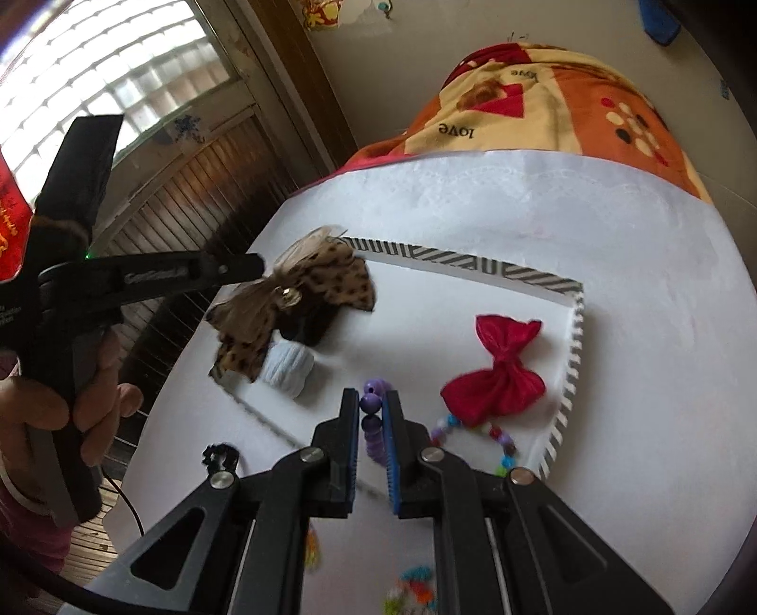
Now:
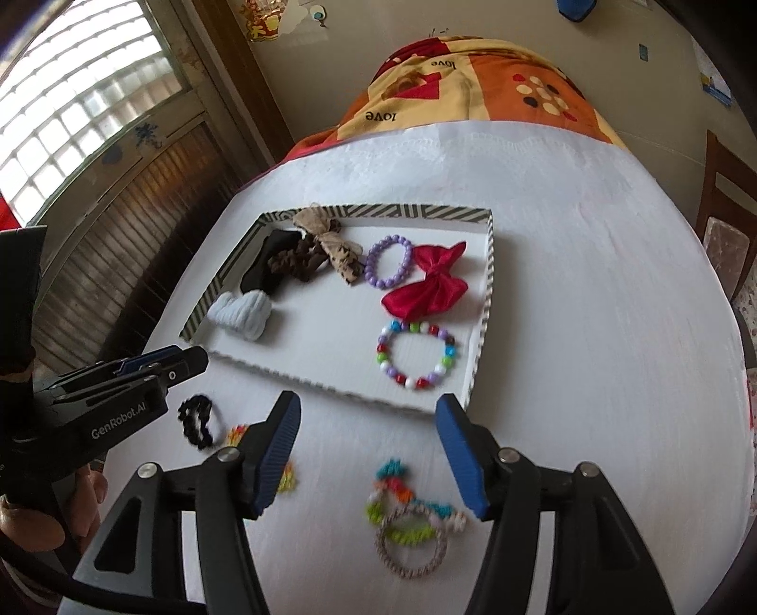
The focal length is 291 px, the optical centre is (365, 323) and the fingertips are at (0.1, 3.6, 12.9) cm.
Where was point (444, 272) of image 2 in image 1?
[515, 359]
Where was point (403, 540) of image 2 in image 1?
out of view
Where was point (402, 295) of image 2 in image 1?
[466, 389]
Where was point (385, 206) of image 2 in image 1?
[459, 255]
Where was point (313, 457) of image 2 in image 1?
[338, 543]
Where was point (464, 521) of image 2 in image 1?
out of view
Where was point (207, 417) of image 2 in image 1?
[234, 468]
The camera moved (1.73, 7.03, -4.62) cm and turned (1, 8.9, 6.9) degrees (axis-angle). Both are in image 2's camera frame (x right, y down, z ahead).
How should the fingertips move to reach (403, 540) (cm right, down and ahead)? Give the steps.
In image 1: out of view, so can't triangulate
Estimated depth ≈ 16.5 cm
Right of the camera ≈ 2.8 cm
Down from the camera ≈ 15.7 cm
From the fingertips = (right, down, depth) − fingertips = (2.8, 15.7, 16.5) − (0.1, 3.6, 12.9) = (2.7, 12.1, 3.6) cm
Between the fingers? no
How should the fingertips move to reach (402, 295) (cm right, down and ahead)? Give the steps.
In image 1: (466, 389)
Lens distortion: small
With the camera's turn undone = (466, 389) rotated by (-1, -8.9, -6.9) degrees = (425, 382)
Parallax in y = 382 − 295 = 87 px
Pixels from centre = 382 − 323 = 59 px
Depth = (focal length × move down − pixels from centre × move ahead) ÷ parallax = (291 × 7.03 − 59 × (-4.62)) ÷ 87 = (2045.73 − (-272.58)) ÷ 87 = 2318.31 ÷ 87 = 26.6 cm
Right of the camera = (x − centre x) × depth ÷ focal length = (402 − 365) × 26.6 ÷ 291 = 3.4 cm
Down from the camera = (y − centre y) × depth ÷ focal length = (295 − 323) × 26.6 ÷ 291 = -2.6 cm
From the fingertips = (right, down, depth) − fingertips = (3.4, -2.6, 26.6) − (0.1, 3.6, 12.9) = (3.3, -6.2, 13.7) cm
Between the fingers? no
